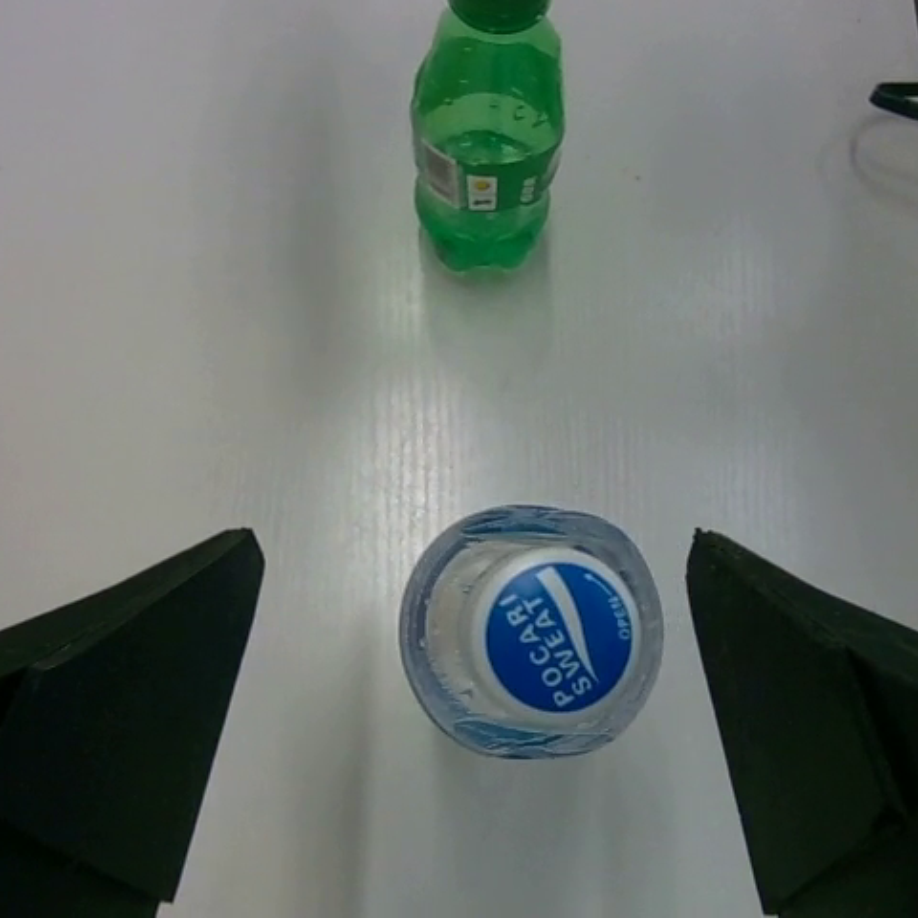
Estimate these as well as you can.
Would `dist(the blue label located at <559, 632>) < dist(the green bottle located at <486, 96>)` evaluate to true, with dist measured from the camera?
yes

In a nearest-first ordering of the blue label located at <559, 632> and the green bottle located at <486, 96> by distance from the camera, would placing the green bottle located at <486, 96> first be wrong or correct?
wrong

